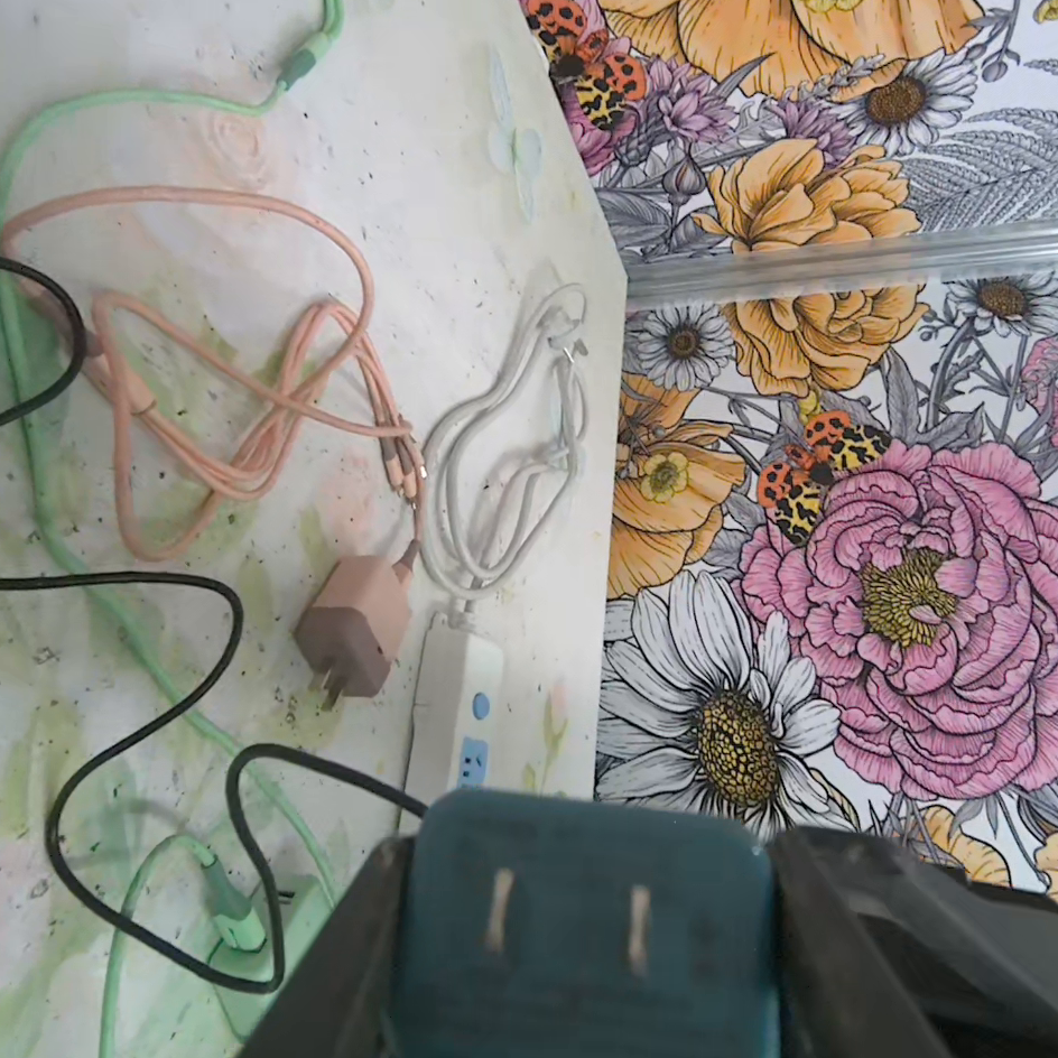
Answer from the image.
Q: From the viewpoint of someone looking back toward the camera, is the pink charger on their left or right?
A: Right
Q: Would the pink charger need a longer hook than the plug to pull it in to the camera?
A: Yes
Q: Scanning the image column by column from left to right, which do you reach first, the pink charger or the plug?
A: The pink charger
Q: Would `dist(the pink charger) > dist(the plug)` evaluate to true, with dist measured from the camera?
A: Yes
